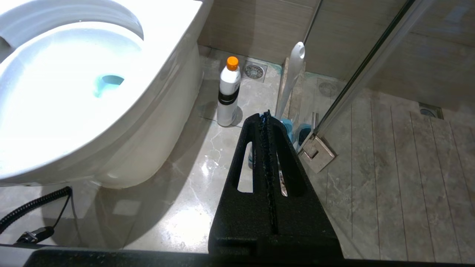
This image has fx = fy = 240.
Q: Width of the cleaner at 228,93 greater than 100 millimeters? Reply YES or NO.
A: NO
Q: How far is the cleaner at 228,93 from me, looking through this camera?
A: Its depth is about 70.2 centimeters.
